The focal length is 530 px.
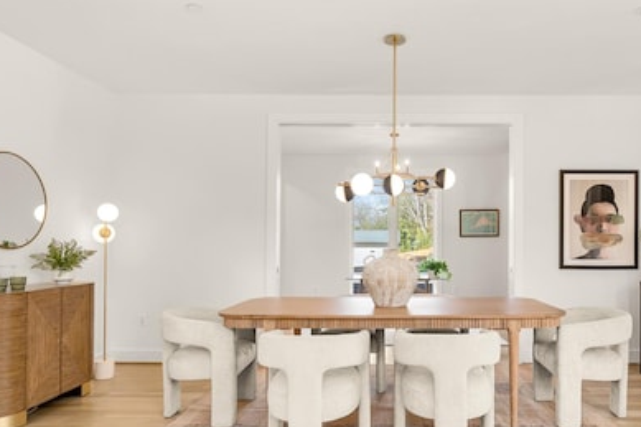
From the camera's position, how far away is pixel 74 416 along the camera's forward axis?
3.86m

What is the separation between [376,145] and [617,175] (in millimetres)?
3412

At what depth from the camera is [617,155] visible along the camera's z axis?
194 inches

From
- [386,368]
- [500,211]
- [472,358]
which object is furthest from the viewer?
[500,211]

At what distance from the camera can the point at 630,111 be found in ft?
16.2

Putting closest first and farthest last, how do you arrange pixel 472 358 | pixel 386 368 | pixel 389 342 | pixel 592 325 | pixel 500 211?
pixel 472 358 → pixel 592 325 → pixel 386 368 → pixel 389 342 → pixel 500 211

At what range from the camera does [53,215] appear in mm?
4702

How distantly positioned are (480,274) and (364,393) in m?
5.42

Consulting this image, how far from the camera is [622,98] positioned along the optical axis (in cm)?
494

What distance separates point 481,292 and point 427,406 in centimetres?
552

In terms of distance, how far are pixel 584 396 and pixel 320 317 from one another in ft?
7.49

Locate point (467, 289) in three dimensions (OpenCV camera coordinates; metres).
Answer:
(2.25, 1.16, 7.83)

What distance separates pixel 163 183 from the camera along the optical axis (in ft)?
18.2

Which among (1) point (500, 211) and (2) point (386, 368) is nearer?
(2) point (386, 368)

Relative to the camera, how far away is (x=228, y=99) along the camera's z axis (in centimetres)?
550

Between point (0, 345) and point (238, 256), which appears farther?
point (238, 256)

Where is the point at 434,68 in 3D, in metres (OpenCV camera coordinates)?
(0.96, -1.20, 4.38)

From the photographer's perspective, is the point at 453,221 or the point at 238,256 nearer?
the point at 238,256

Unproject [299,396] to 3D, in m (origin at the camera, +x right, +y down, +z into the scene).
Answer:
(-0.10, 0.90, 2.59)

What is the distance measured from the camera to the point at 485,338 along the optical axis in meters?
2.62

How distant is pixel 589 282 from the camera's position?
16.0 feet

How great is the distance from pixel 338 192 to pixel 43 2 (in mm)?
2345

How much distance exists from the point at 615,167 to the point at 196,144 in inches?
163
